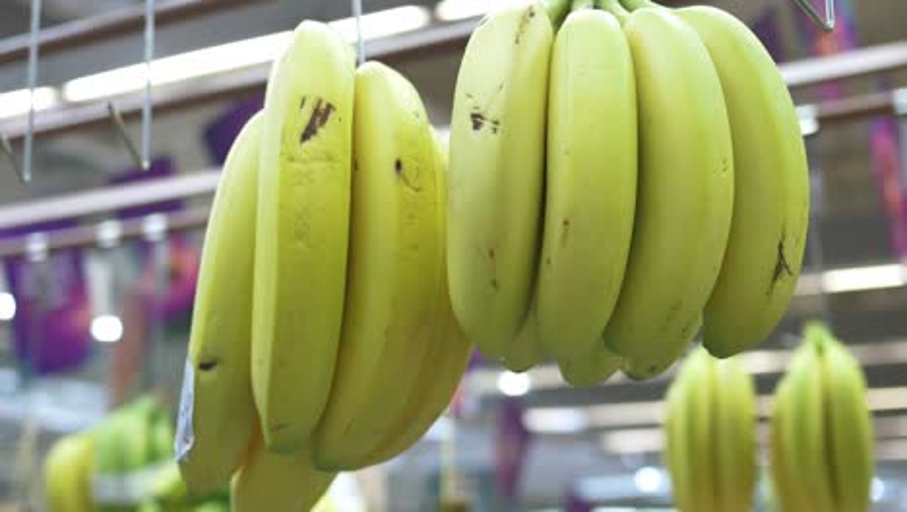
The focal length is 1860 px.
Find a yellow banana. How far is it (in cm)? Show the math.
Position in the image: (303, 231)
Opposite edges: (287, 448), (314, 22)
Apparent span = sqrt((314 - 287)**2 + (448 - 22)**2) = 427 px
Actual span ~ 19.1 cm
Depth = focal length * actual span / apparent span = 1860 * 19.1 / 427 = 83.2 cm
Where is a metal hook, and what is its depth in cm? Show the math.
Position in the image: (123, 132)
Opposite edges: (107, 103), (142, 167)
Apparent span = sqrt((142 - 107)**2 + (167 - 103)**2) = 73 px
Actual span ~ 4.0 cm
Depth = focal length * actual span / apparent span = 1860 * 4.0 / 73 = 101.9 cm
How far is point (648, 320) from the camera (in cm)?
82.4
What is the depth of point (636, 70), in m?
0.85
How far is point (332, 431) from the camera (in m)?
0.84
